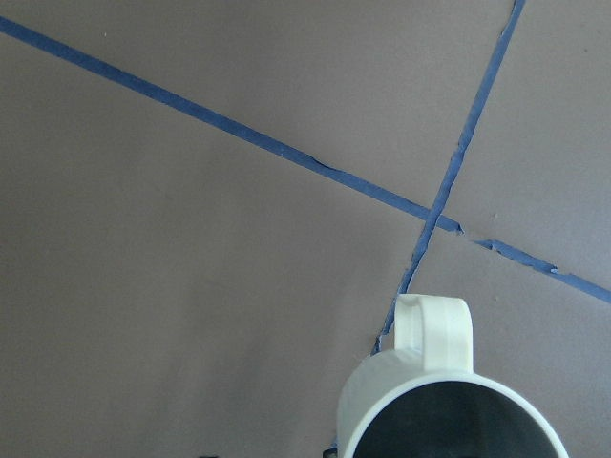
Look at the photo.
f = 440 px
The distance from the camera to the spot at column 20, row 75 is 30.8cm.
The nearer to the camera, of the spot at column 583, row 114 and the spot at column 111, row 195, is the spot at column 111, row 195.
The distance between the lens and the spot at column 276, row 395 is 35.3cm.
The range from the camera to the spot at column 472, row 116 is 36.5cm.
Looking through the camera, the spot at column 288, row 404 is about 35.5cm away.
